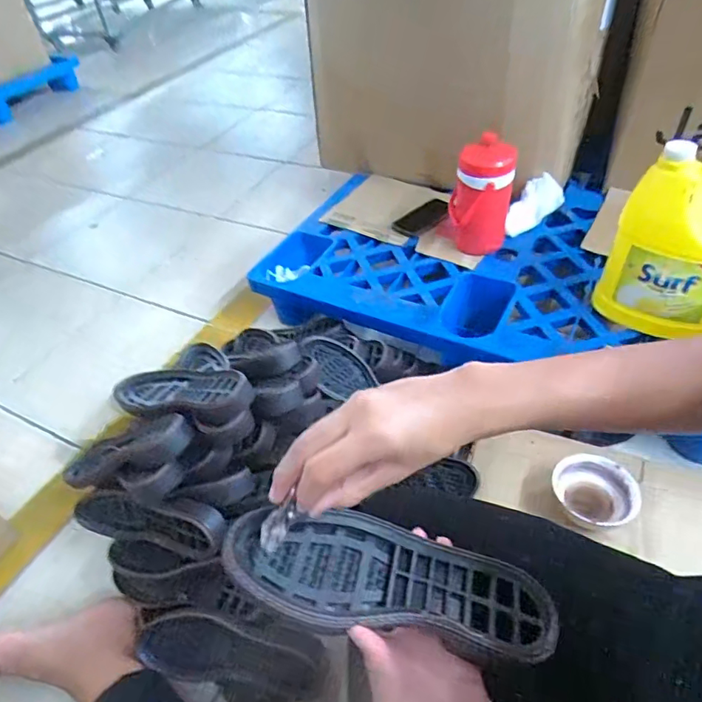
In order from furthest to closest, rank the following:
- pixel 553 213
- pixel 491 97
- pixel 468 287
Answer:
pixel 491 97, pixel 553 213, pixel 468 287

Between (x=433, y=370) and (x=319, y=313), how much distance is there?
0.275m

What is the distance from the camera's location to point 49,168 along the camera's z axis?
2.117 meters

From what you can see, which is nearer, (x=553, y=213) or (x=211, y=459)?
(x=211, y=459)

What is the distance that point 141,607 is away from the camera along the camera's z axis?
0.716 metres

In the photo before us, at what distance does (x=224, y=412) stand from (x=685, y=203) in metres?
0.717

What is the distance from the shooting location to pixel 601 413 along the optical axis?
36.7 centimetres

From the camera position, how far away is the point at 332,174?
1.672m

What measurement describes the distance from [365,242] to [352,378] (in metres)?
0.423

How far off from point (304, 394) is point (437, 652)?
0.470 m

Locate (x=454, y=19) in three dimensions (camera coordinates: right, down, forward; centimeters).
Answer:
(21.7, -69.3, 104.6)

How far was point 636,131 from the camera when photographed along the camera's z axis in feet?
3.531

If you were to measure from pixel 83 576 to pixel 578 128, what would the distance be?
1403 mm

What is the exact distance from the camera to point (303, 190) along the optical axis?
1743mm

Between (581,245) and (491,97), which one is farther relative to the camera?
(491,97)

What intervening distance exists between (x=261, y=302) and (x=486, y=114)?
80.6 centimetres

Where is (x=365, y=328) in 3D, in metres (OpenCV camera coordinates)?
(0.030, -0.047, 1.037)

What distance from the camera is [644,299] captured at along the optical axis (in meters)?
0.837

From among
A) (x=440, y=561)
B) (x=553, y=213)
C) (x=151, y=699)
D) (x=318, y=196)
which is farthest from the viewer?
(x=318, y=196)

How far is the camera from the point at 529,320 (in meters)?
0.933

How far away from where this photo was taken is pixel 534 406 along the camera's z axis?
0.357 m

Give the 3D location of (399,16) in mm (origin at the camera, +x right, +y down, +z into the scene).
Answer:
(106, -735, 1100)

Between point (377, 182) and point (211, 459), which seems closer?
point (211, 459)
